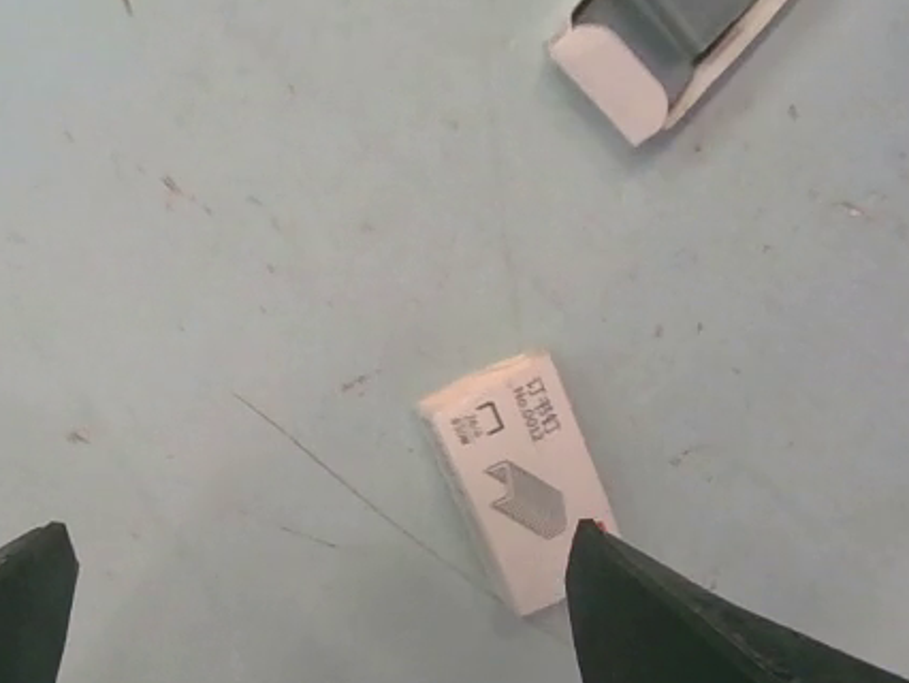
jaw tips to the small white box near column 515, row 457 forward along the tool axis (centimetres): 4.5
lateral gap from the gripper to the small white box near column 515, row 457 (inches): right: 1.7
